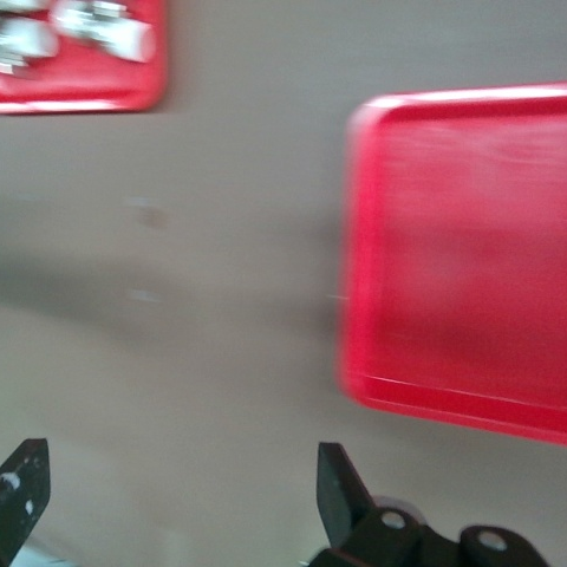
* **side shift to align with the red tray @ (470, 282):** 27.4 centimeters to the right
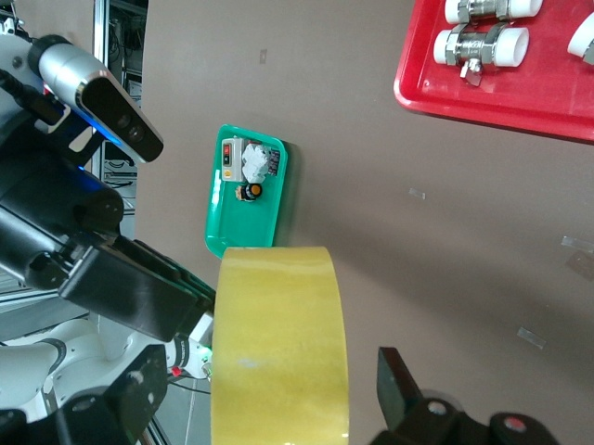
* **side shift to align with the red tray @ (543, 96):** 30.2 centimeters to the right
